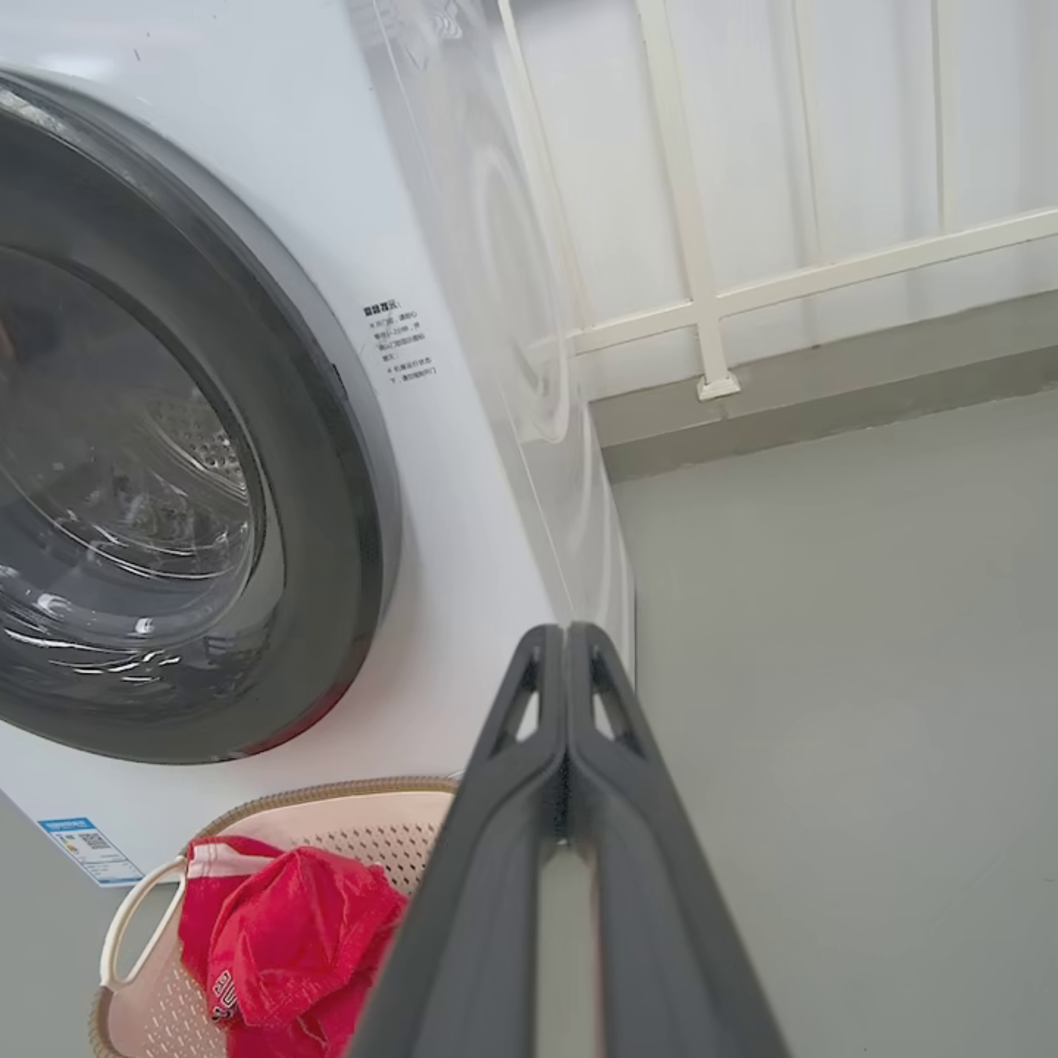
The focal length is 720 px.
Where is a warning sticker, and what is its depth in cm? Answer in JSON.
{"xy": [396, 325], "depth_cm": 41.1}
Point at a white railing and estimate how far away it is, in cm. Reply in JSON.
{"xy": [669, 318], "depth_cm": 119.2}
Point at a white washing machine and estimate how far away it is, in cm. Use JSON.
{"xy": [81, 318], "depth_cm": 44.9}
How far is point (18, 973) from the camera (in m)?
0.717
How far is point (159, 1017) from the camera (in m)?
0.520
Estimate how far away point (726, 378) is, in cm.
122.1
